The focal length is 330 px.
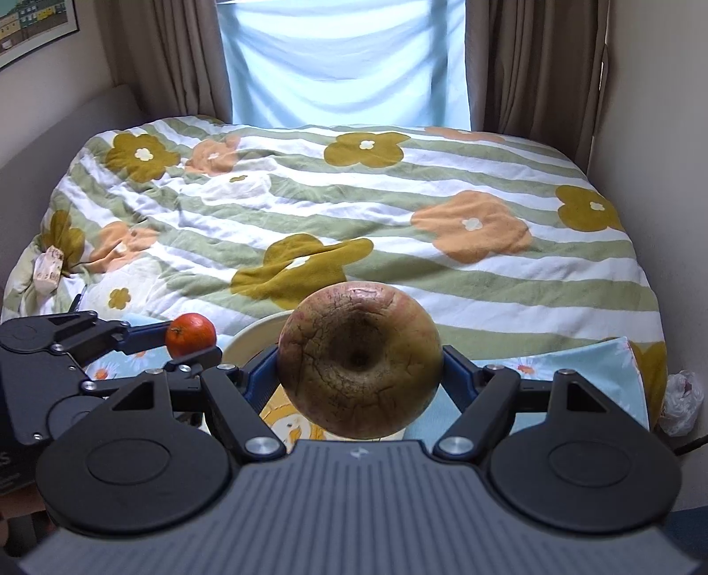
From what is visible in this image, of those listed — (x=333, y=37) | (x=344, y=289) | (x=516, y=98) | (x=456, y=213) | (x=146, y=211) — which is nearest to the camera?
(x=344, y=289)

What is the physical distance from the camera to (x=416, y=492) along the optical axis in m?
0.045

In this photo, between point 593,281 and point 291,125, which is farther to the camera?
point 291,125

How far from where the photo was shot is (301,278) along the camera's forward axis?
647 millimetres

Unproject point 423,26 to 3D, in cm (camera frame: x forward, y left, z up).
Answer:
(105.8, -27.0, 101.3)

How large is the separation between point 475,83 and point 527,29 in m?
0.330

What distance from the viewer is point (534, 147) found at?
103.9 cm

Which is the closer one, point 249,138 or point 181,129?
point 249,138

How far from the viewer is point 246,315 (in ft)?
1.965

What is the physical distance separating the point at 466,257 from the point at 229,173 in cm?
80.7

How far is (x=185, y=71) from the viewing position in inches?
45.03

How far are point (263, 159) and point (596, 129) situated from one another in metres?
1.268

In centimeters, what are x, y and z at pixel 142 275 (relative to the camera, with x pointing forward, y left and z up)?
(71.0, 54.8, -0.6)

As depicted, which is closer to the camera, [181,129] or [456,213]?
[456,213]

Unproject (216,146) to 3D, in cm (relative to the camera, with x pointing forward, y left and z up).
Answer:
(114.2, 55.3, 49.4)

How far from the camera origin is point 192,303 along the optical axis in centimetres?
64.4

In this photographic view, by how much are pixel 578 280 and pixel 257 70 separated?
1522 millimetres

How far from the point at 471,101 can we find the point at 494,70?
180mm

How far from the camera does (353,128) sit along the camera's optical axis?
1139 mm

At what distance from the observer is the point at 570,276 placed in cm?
59.2

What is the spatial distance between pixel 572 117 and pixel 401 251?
103.1 cm

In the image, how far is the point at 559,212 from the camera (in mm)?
762

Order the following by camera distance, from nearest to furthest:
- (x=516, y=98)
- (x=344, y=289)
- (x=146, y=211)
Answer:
(x=344, y=289) < (x=146, y=211) < (x=516, y=98)
